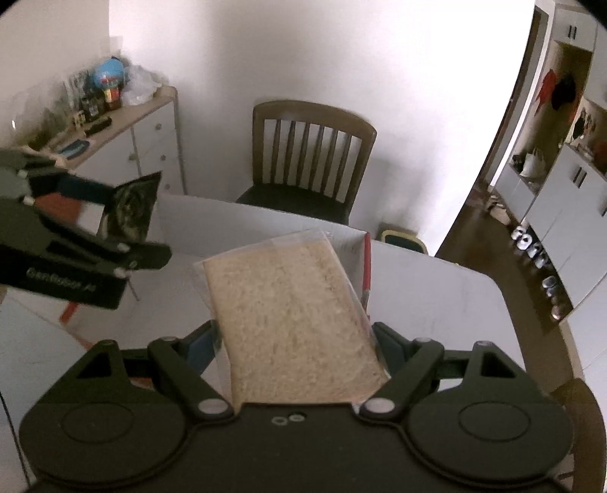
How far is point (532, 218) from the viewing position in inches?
68.63

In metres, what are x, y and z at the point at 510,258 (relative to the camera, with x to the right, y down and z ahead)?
(1.649, -0.003, 1.735)

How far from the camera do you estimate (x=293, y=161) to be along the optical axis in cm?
108.3

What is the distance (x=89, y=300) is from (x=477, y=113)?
46.90 inches

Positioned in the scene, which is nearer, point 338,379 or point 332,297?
point 338,379

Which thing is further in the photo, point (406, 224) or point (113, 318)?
point (406, 224)

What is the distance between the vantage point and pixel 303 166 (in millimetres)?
1088

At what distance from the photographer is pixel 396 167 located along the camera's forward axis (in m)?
1.05

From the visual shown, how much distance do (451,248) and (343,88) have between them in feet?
4.37

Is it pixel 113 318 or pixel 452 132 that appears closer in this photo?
pixel 113 318

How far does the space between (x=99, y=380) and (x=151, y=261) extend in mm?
108

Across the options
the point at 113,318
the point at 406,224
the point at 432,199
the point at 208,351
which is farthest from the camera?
the point at 406,224

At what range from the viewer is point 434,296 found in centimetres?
40.4

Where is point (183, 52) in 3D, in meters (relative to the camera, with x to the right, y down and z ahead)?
(-0.432, -0.787, 0.798)

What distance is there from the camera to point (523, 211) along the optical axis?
187.1 cm

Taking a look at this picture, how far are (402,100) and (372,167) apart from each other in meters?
0.31

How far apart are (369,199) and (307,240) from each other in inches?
43.23

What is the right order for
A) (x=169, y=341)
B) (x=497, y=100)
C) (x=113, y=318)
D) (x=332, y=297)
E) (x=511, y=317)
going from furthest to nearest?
(x=511, y=317)
(x=497, y=100)
(x=113, y=318)
(x=332, y=297)
(x=169, y=341)

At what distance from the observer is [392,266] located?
17.19 inches

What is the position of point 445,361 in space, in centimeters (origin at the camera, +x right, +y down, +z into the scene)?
(5.0, 3.5, 8.2)

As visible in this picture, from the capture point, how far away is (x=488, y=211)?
6.961 feet

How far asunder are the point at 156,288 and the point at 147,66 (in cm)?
104.5

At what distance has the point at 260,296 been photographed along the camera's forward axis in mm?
137
